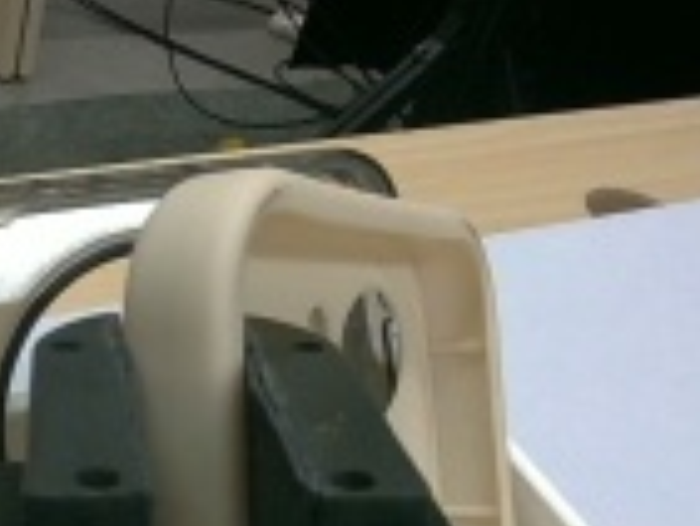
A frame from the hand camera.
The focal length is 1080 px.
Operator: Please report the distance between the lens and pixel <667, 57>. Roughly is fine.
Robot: About 1.4 m.
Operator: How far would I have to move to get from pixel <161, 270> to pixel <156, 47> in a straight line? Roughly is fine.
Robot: About 1.9 m.
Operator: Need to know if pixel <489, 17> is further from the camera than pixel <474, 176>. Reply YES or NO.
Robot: YES.
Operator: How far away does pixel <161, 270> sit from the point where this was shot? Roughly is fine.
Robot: About 0.1 m.
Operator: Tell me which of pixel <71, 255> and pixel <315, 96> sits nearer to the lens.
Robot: Pixel <71, 255>.
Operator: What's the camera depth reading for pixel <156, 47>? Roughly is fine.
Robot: About 2.0 m.
